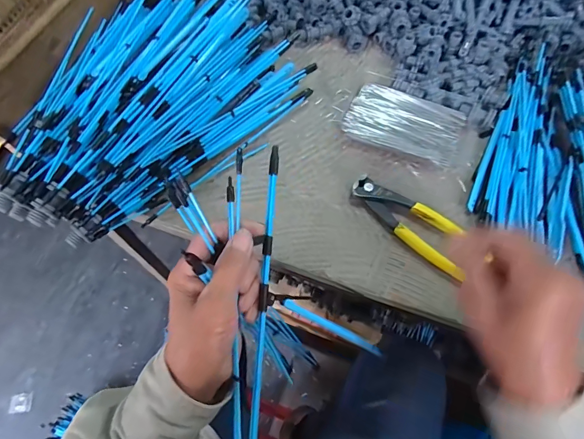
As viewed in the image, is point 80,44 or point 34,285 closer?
point 80,44

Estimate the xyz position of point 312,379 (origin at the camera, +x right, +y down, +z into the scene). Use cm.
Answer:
(5.3, 43.1, 97.9)

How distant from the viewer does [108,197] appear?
33.6 centimetres

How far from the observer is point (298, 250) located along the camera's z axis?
14.38 inches

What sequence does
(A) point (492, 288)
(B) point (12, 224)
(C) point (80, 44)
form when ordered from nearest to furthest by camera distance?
(A) point (492, 288), (C) point (80, 44), (B) point (12, 224)

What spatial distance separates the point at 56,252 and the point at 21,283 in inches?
5.27

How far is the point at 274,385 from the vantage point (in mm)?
989

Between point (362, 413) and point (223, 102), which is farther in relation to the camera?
point (362, 413)

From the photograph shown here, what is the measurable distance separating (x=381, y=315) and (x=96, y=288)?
2.814 feet

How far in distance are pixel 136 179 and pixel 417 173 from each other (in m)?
0.303

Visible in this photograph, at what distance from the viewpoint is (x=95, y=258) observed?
1.136m

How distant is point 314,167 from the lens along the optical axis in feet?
1.349

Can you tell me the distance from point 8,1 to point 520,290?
5.559 feet

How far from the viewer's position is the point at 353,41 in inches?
19.02

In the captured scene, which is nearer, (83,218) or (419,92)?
(83,218)

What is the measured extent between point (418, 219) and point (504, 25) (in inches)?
11.94

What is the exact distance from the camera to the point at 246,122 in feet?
1.331

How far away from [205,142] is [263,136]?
2.98 inches

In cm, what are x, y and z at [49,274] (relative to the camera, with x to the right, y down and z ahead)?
(-77.1, 17.4, 110.4)

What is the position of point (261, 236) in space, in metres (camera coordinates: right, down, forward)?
(-0.024, 0.013, 0.273)

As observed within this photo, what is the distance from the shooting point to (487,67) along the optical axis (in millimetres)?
457

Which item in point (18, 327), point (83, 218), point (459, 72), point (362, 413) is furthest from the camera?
point (18, 327)

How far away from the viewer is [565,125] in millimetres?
427
